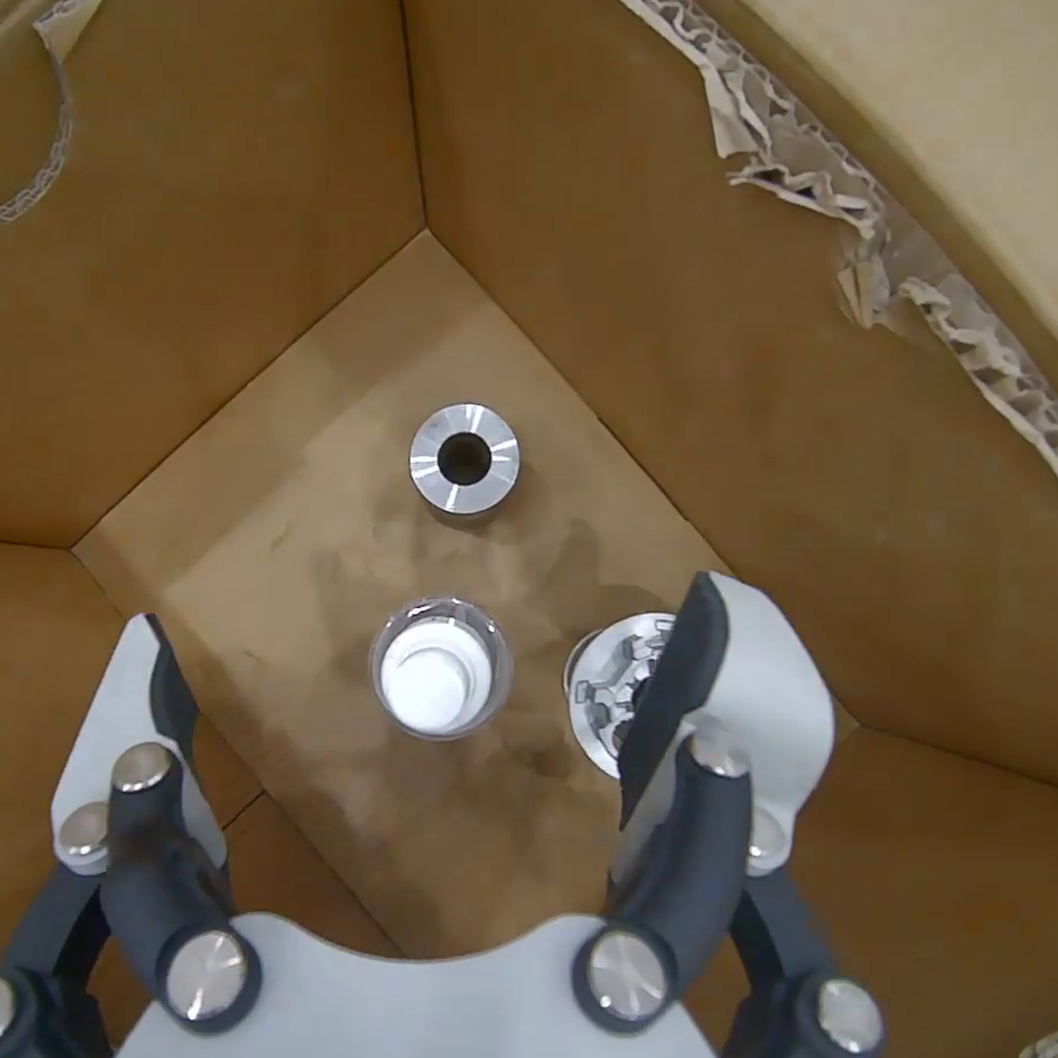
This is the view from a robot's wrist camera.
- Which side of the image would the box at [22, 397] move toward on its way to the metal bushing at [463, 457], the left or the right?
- right
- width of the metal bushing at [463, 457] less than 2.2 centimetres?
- no
